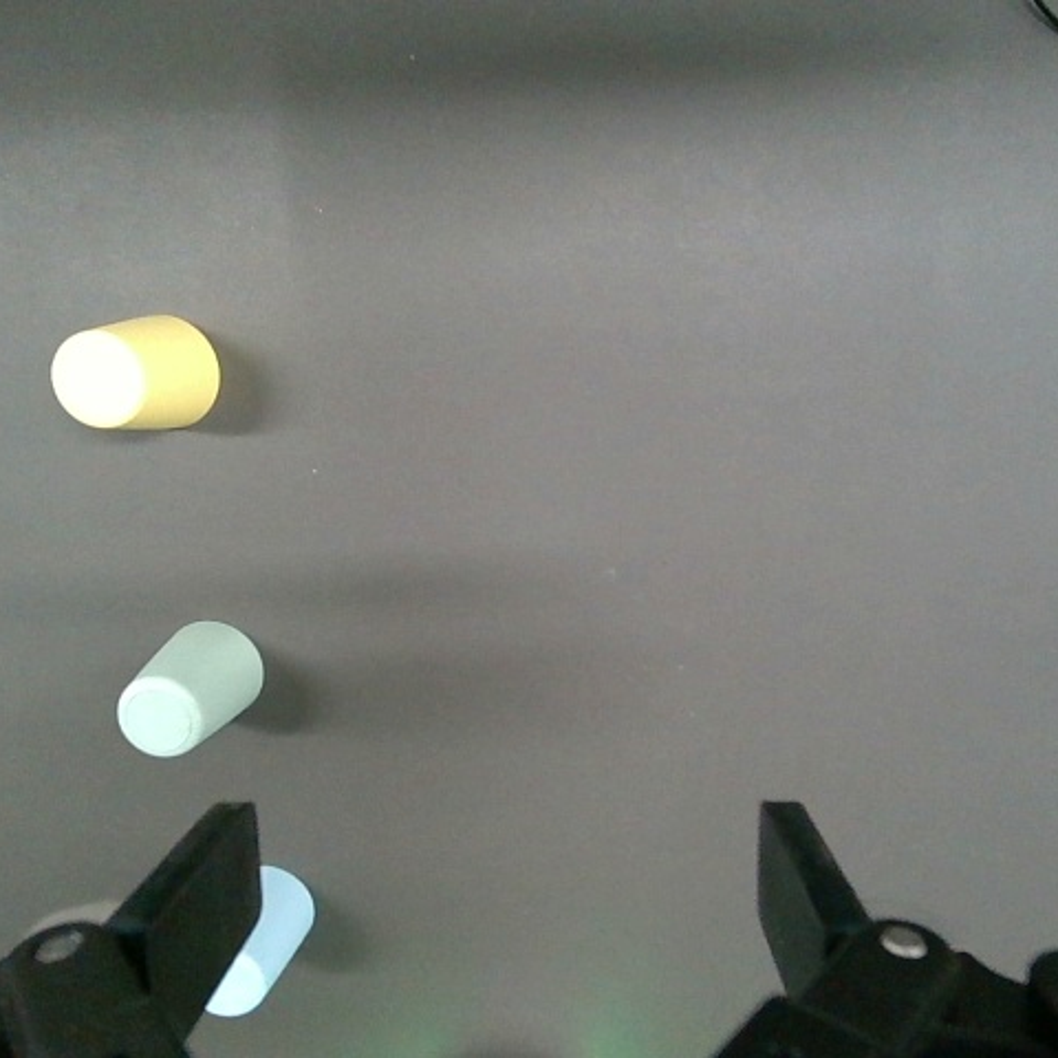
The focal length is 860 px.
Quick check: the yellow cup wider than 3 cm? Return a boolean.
true
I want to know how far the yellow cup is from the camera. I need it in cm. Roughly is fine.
approximately 50 cm
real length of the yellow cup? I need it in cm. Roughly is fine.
approximately 10 cm
